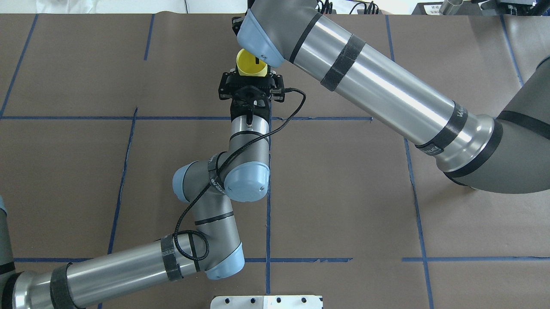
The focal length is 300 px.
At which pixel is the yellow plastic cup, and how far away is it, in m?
(246, 64), 0.636 m
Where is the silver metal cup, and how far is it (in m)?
(448, 7), 1.076 m
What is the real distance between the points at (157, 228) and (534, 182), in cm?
76.8
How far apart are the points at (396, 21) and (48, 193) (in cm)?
119.0
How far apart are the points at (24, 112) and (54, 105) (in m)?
0.087
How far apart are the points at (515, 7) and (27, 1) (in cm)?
190.7
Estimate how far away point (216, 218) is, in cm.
54.8
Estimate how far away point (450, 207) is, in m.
0.810
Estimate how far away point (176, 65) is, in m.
0.963
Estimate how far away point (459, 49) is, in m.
0.987
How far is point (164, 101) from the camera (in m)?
0.913
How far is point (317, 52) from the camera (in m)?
0.392
